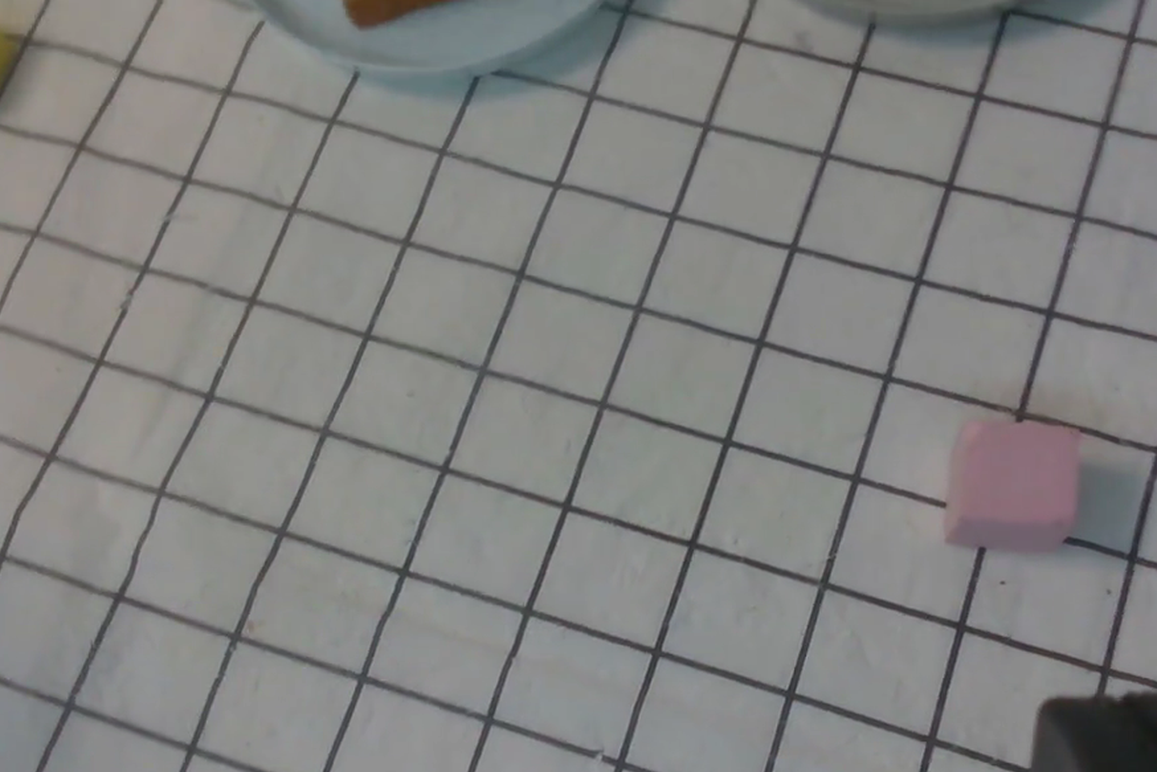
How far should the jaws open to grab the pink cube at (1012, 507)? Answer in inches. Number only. 1.5
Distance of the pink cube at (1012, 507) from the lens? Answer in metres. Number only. 0.380
